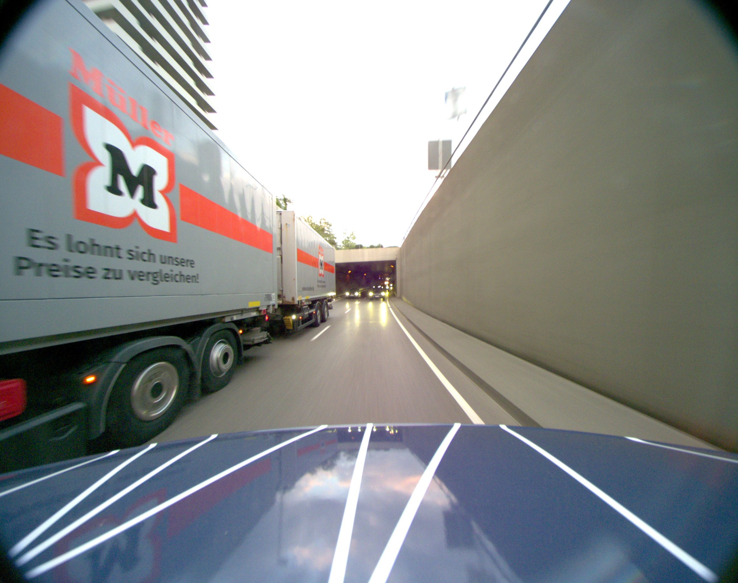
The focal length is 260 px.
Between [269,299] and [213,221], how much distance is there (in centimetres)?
237

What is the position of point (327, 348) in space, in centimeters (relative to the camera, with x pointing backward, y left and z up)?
(-754, 125, -157)

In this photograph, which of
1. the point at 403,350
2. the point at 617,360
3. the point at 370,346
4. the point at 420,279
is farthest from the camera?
the point at 420,279

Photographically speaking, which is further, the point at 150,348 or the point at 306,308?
the point at 306,308

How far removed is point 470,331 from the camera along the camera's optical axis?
6.78m

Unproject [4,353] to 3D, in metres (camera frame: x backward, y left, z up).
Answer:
(-1.65, 2.33, -0.38)

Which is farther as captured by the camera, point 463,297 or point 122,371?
point 463,297

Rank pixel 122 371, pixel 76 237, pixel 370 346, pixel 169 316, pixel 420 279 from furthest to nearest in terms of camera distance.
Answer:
pixel 420 279 > pixel 370 346 > pixel 169 316 > pixel 122 371 > pixel 76 237

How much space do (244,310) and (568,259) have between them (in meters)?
5.10

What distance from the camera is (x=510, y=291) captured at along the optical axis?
487 cm

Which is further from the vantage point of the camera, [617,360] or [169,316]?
[169,316]

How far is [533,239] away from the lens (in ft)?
13.5

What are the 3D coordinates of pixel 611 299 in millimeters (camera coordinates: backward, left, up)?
(-2777, -2581, -54)

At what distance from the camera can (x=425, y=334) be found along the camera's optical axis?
8795mm

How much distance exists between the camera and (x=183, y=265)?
10.5ft

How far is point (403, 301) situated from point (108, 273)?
2443 cm

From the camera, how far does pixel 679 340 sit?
2157 mm

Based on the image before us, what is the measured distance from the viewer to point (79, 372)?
2330mm

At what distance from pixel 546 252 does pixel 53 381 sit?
5.78 m

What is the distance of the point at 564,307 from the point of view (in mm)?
3464

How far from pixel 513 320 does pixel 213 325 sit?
501cm

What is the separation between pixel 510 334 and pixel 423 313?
856 centimetres

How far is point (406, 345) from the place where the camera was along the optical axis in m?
8.00
